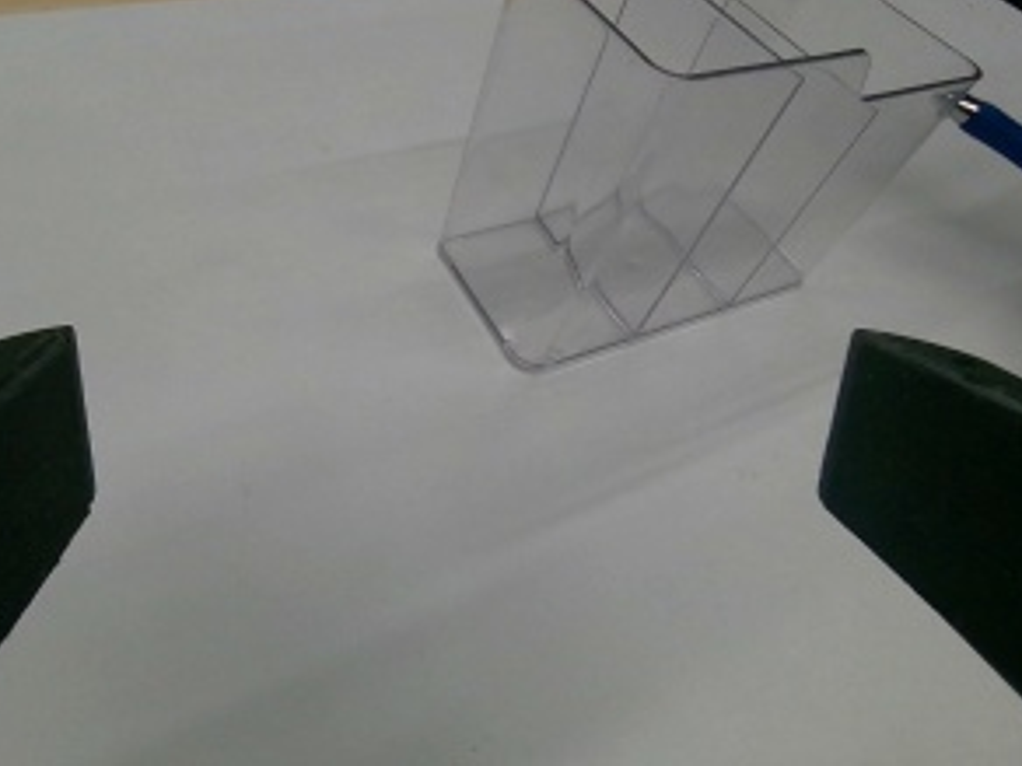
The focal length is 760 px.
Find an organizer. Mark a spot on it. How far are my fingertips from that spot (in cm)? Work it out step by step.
Where the fingertips would meet: at (470, 397), depth ≈ 11.4 cm
Organizer: at (719, 92), depth ≈ 15.7 cm
Forward = object depth - fingertip depth = 15.7 - 11.4 = 4.3 cm
Right of the fingertips ≈ 5.5 cm
Down from the fingertips ≈ -6.0 cm
Distance = √(forward² + right² + down²) = √(4.3² + 5.5² + (-6.0)²) = 9.2 cm
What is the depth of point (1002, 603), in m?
0.073
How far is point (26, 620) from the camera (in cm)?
16.4
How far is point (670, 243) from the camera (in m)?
0.201
